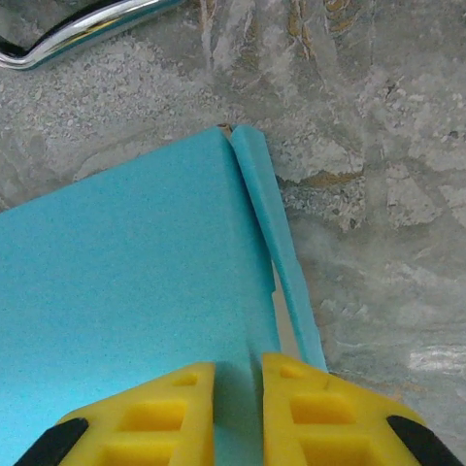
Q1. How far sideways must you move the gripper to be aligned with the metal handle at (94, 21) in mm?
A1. Left 50 mm.

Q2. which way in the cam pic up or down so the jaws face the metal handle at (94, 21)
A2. Up.

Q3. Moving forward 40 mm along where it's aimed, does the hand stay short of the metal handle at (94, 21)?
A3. Yes.

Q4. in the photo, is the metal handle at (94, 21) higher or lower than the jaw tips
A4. Higher.

